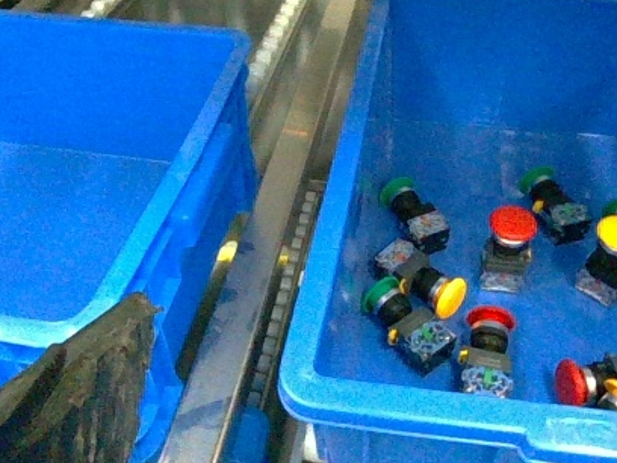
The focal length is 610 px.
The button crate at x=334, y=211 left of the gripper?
Yes

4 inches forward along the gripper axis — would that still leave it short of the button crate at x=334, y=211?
Yes

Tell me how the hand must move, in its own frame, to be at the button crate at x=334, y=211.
0.5 inches to the left, 5.6 inches down, 10.0 inches forward

